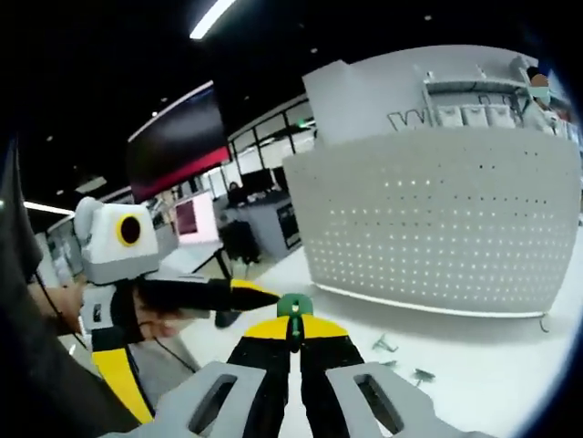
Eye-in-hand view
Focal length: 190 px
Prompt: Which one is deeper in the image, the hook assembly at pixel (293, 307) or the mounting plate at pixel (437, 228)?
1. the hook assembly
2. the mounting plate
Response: 2

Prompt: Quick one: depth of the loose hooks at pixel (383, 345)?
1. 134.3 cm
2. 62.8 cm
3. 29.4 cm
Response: 3

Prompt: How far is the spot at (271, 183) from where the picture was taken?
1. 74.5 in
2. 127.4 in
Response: 2

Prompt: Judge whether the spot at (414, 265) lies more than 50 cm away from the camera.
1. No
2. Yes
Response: 1

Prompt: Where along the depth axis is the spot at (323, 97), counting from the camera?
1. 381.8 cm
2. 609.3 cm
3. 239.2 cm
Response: 3

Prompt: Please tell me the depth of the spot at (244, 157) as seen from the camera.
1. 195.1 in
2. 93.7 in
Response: 1

